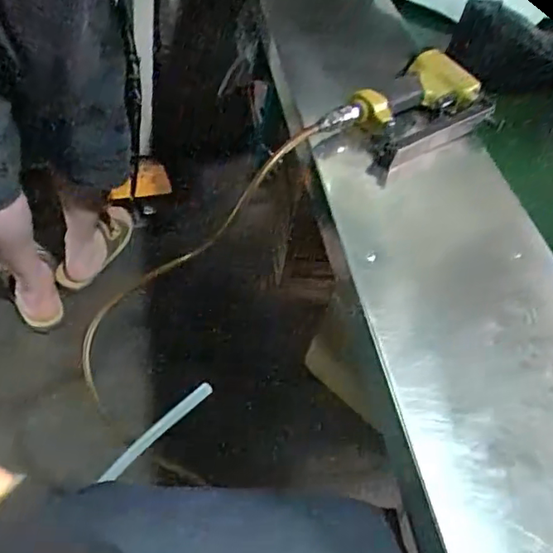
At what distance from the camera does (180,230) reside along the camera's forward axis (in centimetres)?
152.1

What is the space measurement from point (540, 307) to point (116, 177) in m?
0.88

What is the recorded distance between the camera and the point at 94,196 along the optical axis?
1.20 metres

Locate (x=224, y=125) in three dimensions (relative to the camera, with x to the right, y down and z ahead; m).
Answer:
(-0.130, -0.380, 1.441)

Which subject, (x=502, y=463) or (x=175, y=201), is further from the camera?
(x=175, y=201)

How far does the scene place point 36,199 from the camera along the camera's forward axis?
3.709ft

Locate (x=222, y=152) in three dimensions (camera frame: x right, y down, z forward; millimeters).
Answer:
(-140, -319, 1479)

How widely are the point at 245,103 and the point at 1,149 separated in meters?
0.65

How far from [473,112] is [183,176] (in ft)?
2.97

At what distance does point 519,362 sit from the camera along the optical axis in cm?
48.6

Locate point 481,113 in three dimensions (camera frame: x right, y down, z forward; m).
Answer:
(0.254, -0.201, 0.709)

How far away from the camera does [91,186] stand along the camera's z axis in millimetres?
1168

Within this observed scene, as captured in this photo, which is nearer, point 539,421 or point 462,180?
point 539,421

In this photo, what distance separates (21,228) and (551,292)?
0.88m

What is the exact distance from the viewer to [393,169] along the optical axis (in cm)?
64.2

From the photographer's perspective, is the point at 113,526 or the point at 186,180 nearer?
the point at 113,526

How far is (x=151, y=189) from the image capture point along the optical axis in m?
1.44

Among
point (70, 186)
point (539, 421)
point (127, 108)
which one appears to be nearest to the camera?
point (539, 421)

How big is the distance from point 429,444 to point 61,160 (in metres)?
0.91

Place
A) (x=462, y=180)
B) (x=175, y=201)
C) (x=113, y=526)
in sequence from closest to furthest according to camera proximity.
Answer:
(x=113, y=526) → (x=462, y=180) → (x=175, y=201)

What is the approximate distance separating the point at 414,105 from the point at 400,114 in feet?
0.07

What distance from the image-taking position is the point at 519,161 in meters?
0.74

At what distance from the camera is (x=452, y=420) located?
1.443 ft
